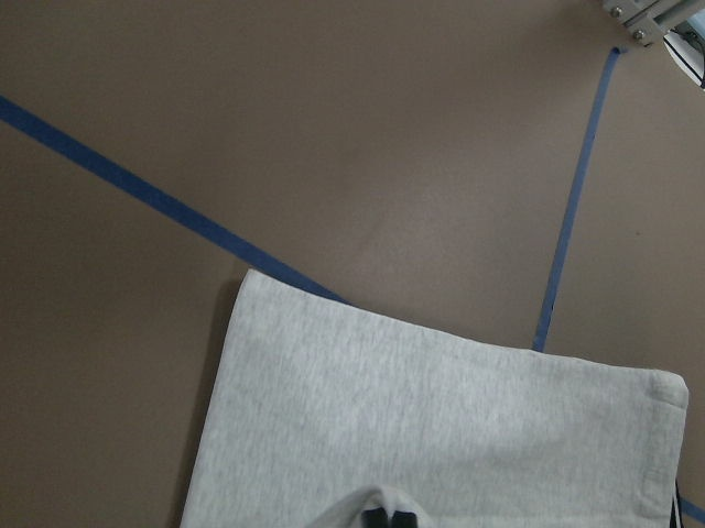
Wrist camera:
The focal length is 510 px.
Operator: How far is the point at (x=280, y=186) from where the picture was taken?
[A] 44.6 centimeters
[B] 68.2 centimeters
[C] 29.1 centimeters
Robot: C
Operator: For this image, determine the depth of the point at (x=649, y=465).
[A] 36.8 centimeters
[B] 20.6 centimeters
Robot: A
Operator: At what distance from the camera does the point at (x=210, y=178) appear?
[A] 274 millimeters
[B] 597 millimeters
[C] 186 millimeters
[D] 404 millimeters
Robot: A
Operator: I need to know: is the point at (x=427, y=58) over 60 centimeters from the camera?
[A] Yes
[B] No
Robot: B
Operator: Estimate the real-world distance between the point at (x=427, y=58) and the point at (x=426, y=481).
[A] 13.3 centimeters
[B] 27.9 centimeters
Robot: B
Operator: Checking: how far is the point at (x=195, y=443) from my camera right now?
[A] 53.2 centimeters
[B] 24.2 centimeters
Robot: B
